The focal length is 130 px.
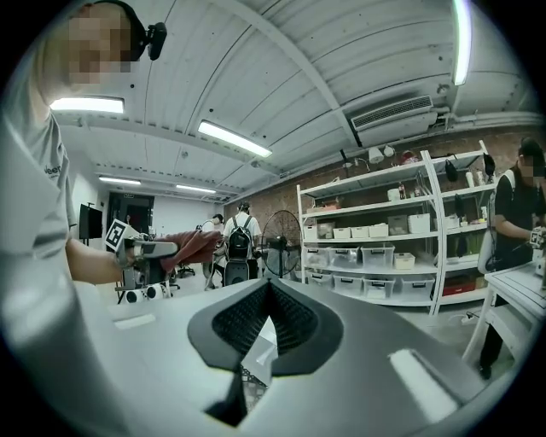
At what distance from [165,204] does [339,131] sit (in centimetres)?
619.0

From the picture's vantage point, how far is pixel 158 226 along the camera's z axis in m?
4.112

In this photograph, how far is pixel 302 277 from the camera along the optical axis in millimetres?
2105

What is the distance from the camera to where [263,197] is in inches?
157.21

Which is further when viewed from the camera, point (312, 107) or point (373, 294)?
point (312, 107)

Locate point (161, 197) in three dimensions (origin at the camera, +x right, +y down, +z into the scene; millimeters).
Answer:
(-4512, -725, 4306)

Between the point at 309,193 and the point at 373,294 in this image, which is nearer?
the point at 373,294

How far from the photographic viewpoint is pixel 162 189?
12.007 ft

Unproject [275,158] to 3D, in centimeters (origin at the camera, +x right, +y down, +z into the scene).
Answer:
(8.2, -138.4, 297.3)

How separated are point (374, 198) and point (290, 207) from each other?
1863 mm

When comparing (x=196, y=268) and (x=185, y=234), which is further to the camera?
(x=196, y=268)

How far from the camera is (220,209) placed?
19.091ft

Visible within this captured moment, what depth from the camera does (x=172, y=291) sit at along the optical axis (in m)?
2.007

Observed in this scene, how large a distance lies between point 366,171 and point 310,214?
1.369m

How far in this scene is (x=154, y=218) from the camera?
4068 millimetres

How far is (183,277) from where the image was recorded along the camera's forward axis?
2832 mm

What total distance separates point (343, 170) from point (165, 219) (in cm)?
617.1

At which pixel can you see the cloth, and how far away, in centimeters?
(191, 247), 23.6 centimeters
